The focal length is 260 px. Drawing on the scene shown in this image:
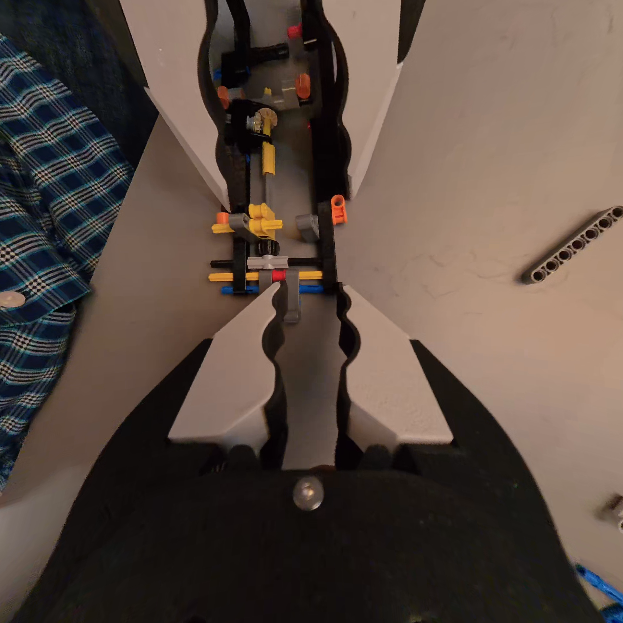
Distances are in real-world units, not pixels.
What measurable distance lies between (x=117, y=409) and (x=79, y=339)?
5.5 centimetres

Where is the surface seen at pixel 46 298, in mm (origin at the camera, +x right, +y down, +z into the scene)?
(-147, -7, 145)

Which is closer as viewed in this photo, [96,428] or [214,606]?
[214,606]

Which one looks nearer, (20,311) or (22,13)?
(20,311)

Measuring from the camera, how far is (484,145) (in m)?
0.15

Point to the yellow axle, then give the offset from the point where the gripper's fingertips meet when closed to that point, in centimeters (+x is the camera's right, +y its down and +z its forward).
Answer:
(221, 278), offset (-5.5, -0.5, 0.7)

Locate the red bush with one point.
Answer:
(278, 275)

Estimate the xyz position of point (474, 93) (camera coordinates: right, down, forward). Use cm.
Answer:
(9.3, -12.5, 15.0)

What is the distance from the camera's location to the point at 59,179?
192mm

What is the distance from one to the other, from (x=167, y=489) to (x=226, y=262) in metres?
0.13

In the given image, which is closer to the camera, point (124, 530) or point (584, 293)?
point (124, 530)

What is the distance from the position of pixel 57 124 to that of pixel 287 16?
7.07 inches

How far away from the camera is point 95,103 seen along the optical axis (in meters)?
0.20

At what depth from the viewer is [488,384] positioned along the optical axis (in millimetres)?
146

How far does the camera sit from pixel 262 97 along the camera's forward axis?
0.16m

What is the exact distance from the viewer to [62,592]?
41 mm

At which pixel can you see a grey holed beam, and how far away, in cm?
(576, 244), 13.7 cm

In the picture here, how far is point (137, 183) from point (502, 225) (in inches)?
9.02

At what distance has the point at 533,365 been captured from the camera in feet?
0.47

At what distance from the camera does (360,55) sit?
9.2 centimetres
